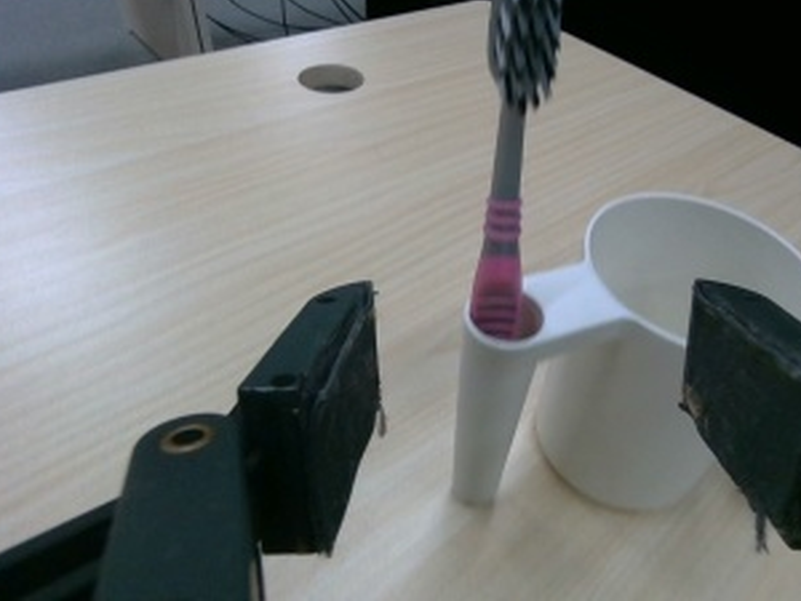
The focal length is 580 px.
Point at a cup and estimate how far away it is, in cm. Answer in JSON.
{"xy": [623, 447], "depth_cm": 19.1}
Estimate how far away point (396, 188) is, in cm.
35.4
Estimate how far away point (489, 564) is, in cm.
20.0
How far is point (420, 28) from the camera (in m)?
0.547
